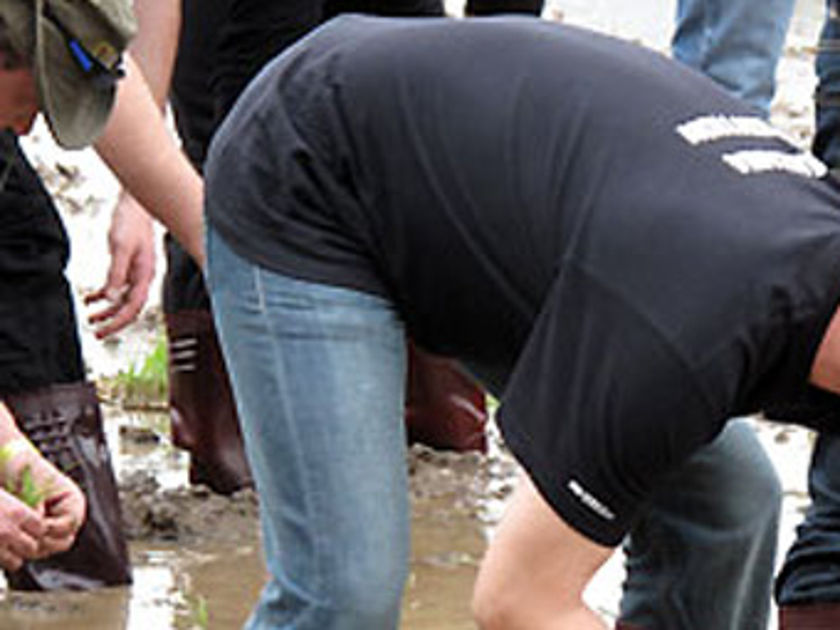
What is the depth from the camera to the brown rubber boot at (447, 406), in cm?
1108.5
